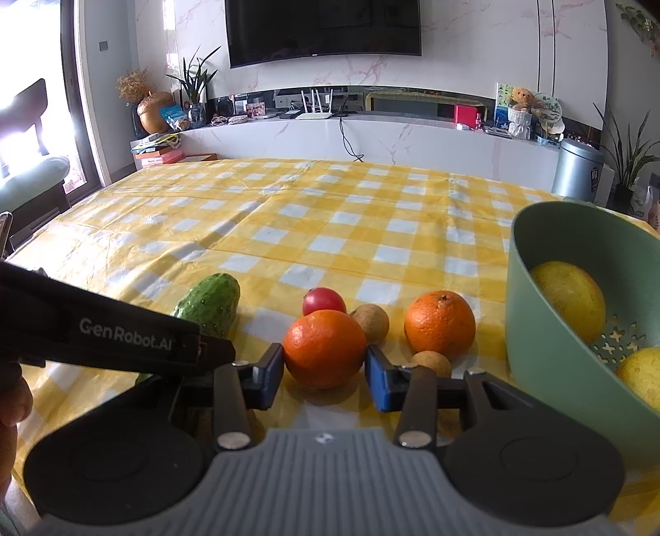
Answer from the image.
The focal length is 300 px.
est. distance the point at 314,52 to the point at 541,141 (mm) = 1386
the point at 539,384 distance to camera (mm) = 108
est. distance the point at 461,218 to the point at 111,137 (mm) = 2908
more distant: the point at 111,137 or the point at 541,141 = point at 111,137
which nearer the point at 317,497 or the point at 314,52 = point at 317,497
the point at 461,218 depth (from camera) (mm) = 326
